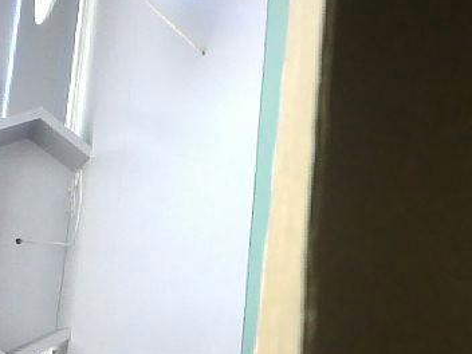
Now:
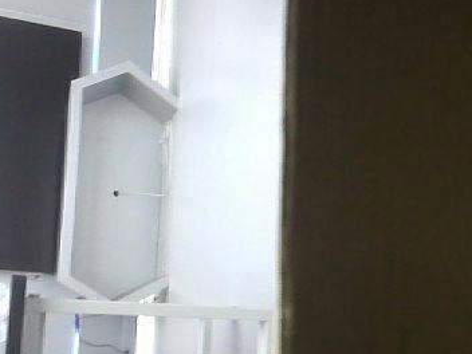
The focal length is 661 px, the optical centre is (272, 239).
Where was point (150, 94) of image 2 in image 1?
[62, 141]
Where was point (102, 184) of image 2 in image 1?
[4, 231]
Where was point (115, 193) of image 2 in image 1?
[18, 241]
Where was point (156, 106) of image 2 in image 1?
[67, 153]
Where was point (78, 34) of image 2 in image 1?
out of view
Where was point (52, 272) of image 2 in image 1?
out of view
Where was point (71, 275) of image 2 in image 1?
out of view
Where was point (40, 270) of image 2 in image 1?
out of view
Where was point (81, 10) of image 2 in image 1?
out of view
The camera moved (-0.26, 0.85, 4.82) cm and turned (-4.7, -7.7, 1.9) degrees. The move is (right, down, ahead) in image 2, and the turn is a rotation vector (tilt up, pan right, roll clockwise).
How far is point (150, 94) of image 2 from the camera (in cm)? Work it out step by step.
Same point in image 1: (62, 141)
Lens distortion: small
Without the rotation = (62, 141) rotated by (4.7, 7.7, -1.9) degrees = (150, 94)
Disparity in x = 150 - 150 = 0 px, too small to triangulate
Depth by eye ≈ 534.2 cm
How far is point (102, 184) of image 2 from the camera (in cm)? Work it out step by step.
Same point in image 1: (4, 231)
Lens distortion: small
Without the rotation = (4, 231) rotated by (4.7, 7.7, -1.9) degrees = (101, 185)
Disparity in x = 101 - 102 = -1 px, too small to triangulate
Depth by eye ≈ 546.3 cm
